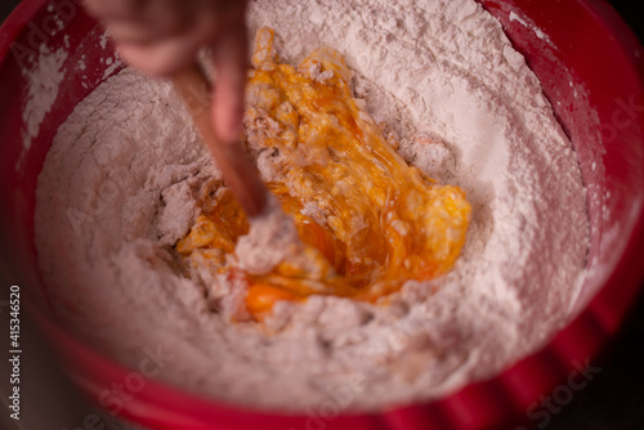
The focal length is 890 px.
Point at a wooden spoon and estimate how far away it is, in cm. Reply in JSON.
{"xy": [219, 149], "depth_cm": 46.4}
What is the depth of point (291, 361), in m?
0.481
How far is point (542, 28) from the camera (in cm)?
60.3
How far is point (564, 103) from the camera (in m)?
0.591
